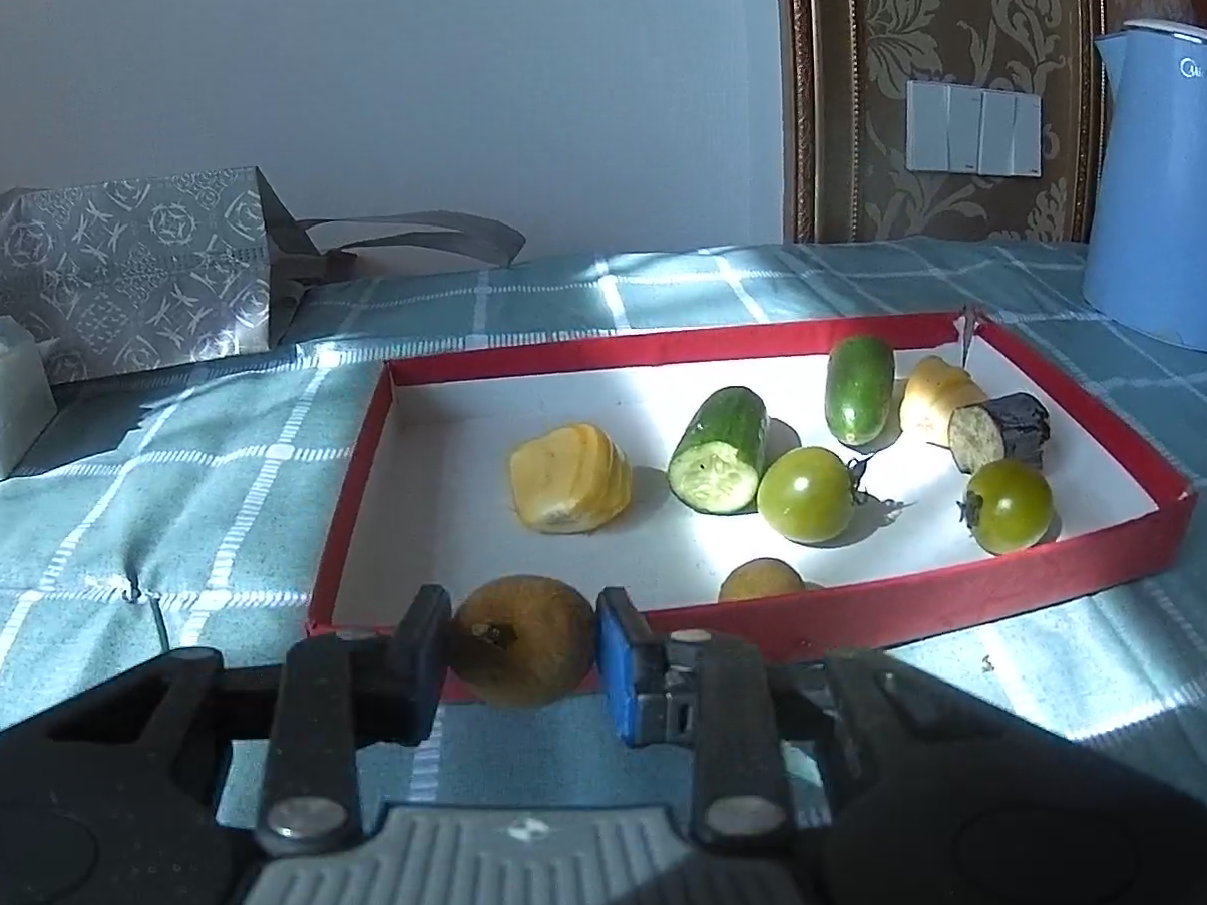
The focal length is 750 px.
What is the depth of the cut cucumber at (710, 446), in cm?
27.7
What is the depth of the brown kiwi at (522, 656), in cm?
14.2
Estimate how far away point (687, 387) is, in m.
0.349
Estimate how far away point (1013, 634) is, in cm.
20.1
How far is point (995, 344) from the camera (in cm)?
33.1
